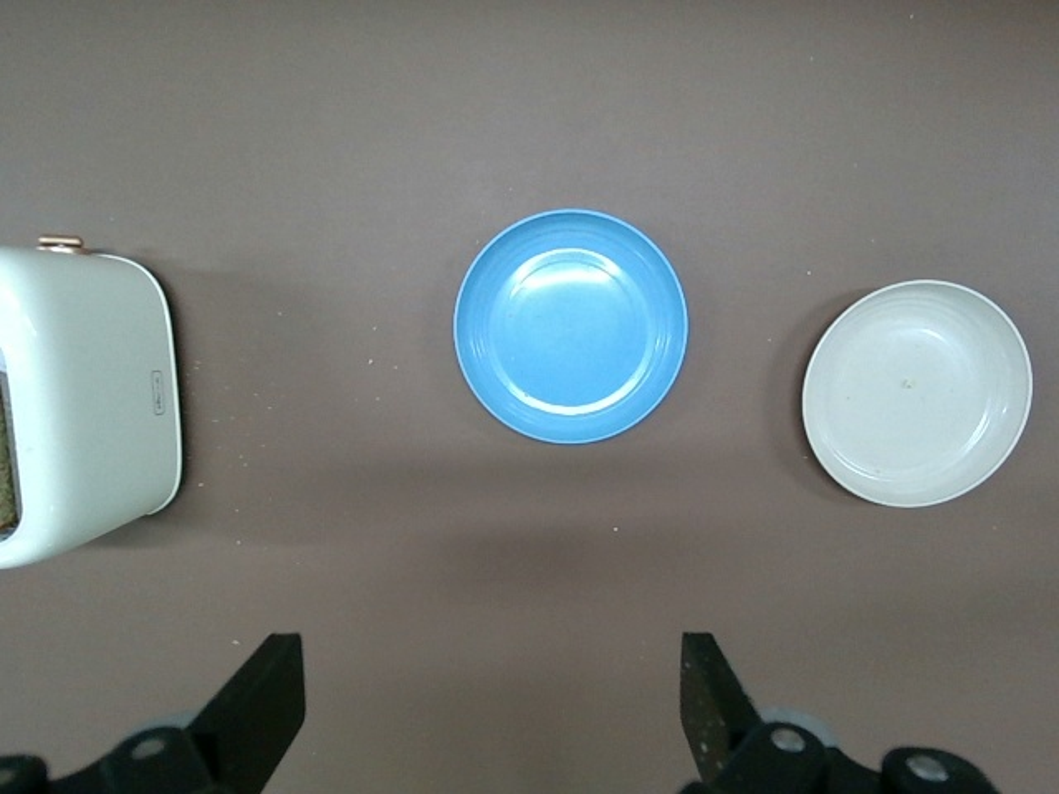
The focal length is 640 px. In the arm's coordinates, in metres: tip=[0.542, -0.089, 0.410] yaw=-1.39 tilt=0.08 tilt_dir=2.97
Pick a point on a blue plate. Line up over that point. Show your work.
Blue plate: at (571, 313)
Spot straight below the gripper: (536, 397)
Offset right in the image ~ 0.032 m
Offset up in the image ~ 0.073 m
Image right, in the arm's axes = (cos(yaw), sin(yaw)) = (cos(-1.39), sin(-1.39)) = (0.180, -0.984)
Image up, in the arm's axes = (-sin(yaw), cos(yaw)) = (0.984, 0.180)
Move = offset right * image right + offset up * image up = 0.032 * (0.180, -0.984) + 0.073 * (0.984, 0.180) = (0.078, -0.018) m
Goal = tip + move = (0.542, -0.089) + (0.078, -0.018) = (0.620, -0.107) m
Length of the move = sqrt(0.078**2 + (-0.018)**2) = 0.080 m
Lined up already (within 0.02 m)? 0.080 >= 0.02, so no
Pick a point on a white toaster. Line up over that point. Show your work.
White toaster: at (86, 330)
Spot straight below the gripper: (536, 397)
Offset right in the image ~ -0.319 m
Offset up in the image ~ 0.074 m
Image right, in the arm's axes = (cos(yaw), sin(yaw)) = (cos(-1.39), sin(-1.39)) = (0.180, -0.984)
Image up, in the arm's axes = (-sin(yaw), cos(yaw)) = (0.984, 0.180)
Move = offset right * image right + offset up * image up = -0.319 * (0.180, -0.984) + 0.074 * (0.984, 0.180) = (0.015, 0.327) m
Goal = tip + move = (0.542, -0.089) + (0.015, 0.327) = (0.557, 0.238) m
Length of the move = sqrt(0.015**2 + 0.327**2) = 0.327 m
Lined up already (within 0.02 m)? 0.327 >= 0.02, so no
